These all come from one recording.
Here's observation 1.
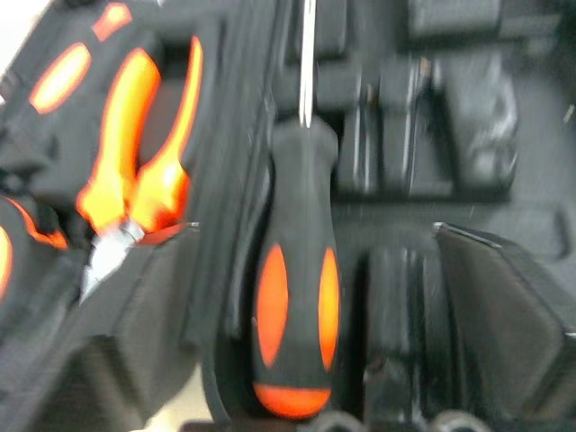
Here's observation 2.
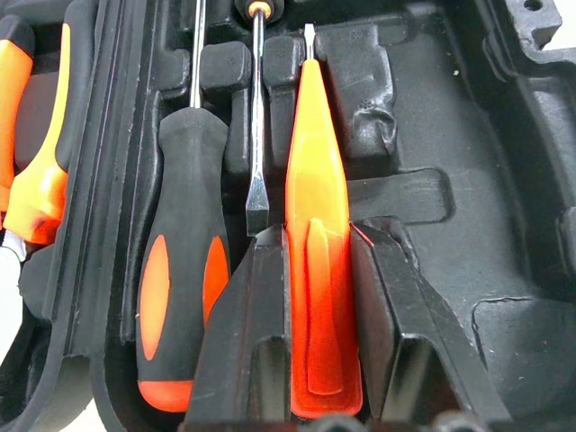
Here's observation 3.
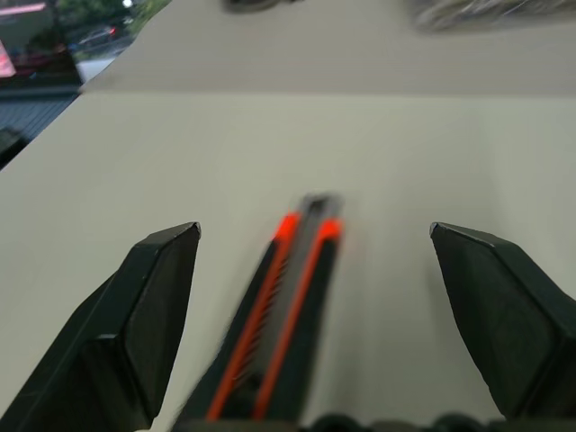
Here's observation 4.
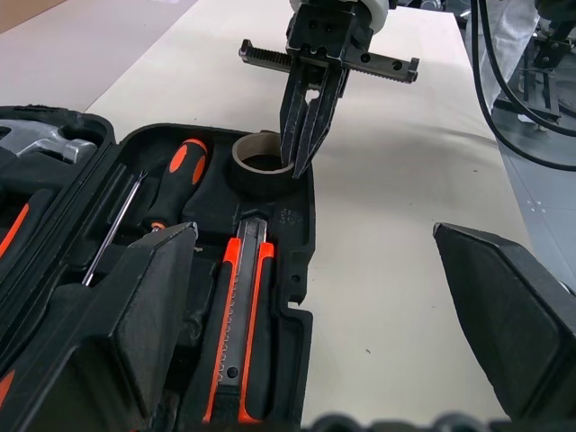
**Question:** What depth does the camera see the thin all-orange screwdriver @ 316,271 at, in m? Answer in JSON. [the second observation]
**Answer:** {"result_m": 0.085}

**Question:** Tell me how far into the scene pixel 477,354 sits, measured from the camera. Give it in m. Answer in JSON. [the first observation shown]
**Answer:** {"result_m": 0.080}

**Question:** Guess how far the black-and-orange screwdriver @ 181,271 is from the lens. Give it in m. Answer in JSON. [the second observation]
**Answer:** {"result_m": 0.095}

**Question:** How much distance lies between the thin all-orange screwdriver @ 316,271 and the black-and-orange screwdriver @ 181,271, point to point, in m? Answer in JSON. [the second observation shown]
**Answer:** {"result_m": 0.037}

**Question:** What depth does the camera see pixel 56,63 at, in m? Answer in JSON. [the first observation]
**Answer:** {"result_m": 0.174}

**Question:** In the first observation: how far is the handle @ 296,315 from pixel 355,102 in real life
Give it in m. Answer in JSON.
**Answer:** {"result_m": 0.079}

